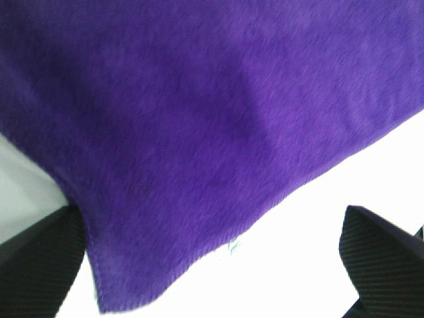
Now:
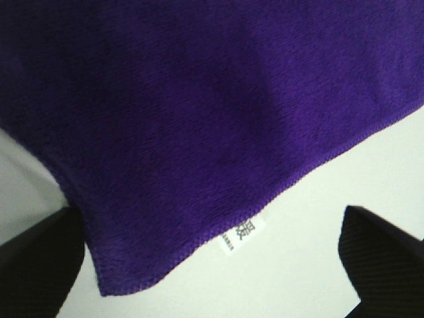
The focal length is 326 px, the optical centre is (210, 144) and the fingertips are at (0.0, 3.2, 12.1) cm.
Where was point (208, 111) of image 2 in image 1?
[201, 136]
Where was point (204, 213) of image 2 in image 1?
[198, 231]
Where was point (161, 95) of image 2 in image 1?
[158, 123]
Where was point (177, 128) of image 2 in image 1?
[172, 152]
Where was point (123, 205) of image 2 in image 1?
[125, 223]
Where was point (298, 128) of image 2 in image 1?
[281, 152]
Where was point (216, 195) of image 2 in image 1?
[209, 214]
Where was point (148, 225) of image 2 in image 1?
[148, 243]
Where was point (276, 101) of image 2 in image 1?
[261, 128]
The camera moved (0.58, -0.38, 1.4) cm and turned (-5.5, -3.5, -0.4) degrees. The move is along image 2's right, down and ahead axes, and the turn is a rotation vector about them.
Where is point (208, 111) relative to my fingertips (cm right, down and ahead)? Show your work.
Match in image 1: (201, 136)
Lens distortion: small
Corrected for the turn = (201, 136) rotated by (5.5, 3.5, 0.4) degrees = (221, 105)
Disparity in x = 221 - 208 = 13 px
Pixels from centre = 221 - 210 = 11 px
Depth = (focal length × move right - pixels from centre × move ahead) / disparity = (326 × 0.58 - 11 × 1.4) / 13 = (189.08 - 15.4) / 13 = 173.68 / 13 = 13.4 cm
Right of the camera = (x - centre x) × depth / focal length = (208 - 210) × 13.4 / 326 = -0.1 cm
Down from the camera = (y - centre y) × depth / focal length = (111 - 144) × 13.4 / 326 = -1.4 cm
From the fingertips = (right, down, depth) - fingertips = (-0.1, -1.4, 13.4) - (0.0, 3.2, 12.1) = (-0.1, -4.6, 1.3) cm
Between the fingers? no
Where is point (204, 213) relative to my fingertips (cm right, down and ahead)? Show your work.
Match in image 1: (198, 231)
Lens distortion: small
Corrected for the turn = (198, 231) rotated by (5.5, 3.5, 0.4) degrees = (217, 198)
Disparity in y = 198 - 213 = -15 px
Pixels from centre = 198 - 144 = 54 px
Depth = (focal length × move down - pixels from centre × move ahead) / disparity = (326 × (-0.38) - 54 × 1.4) / (-15) = (-123.88 - 75.6) / (-15) = -199.48 / (-15) = 13.3 cm
Right of the camera = (x - centre x) × depth / focal length = (204 - 210) × 13.3 / 326 = -0.2 cm
Down from the camera = (y - centre y) × depth / focal length = (213 - 144) × 13.3 / 326 = 2.8 cm
From the fingertips = (right, down, depth) - fingertips = (-0.2, 2.8, 13.3) - (0.0, 3.2, 12.1) = (-0.2, -0.4, 1.2) cm
Between the fingers? maybe
